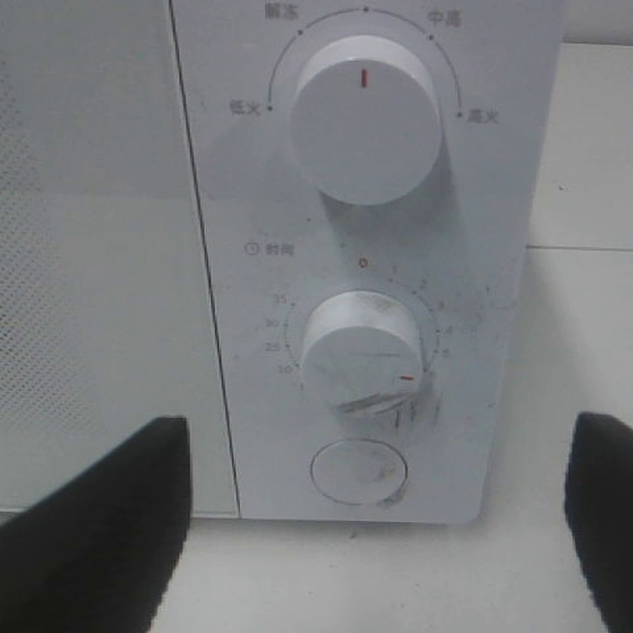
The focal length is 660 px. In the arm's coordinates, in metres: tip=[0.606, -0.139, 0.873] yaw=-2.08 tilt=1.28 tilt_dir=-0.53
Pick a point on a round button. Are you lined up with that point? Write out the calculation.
Round button: at (360, 472)
Spot straight below the gripper: below the image
Gap right in the image ≈ 0.004 m
Gap up in the image ≈ 0.077 m
Image right, in the arm's axes = (cos(yaw), sin(yaw)) = (cos(-2.08), sin(-2.08)) = (-0.487, -0.873)
Image up, in the arm's axes = (-sin(yaw), cos(yaw)) = (0.873, -0.487)
Move = gap right * image right + gap up * image up = 0.004 * (-0.487, -0.873) + 0.077 * (0.873, -0.487) = (0.065, -0.041) m
Goal = tip + move = (0.606, -0.139) + (0.065, -0.041) = (0.671, -0.180) m
Distance to move = sqrt(0.065^2 + (-0.041)^2) = 0.077 m
Lined up (within 0.02 m)? 0.077 >= 0.02, so no
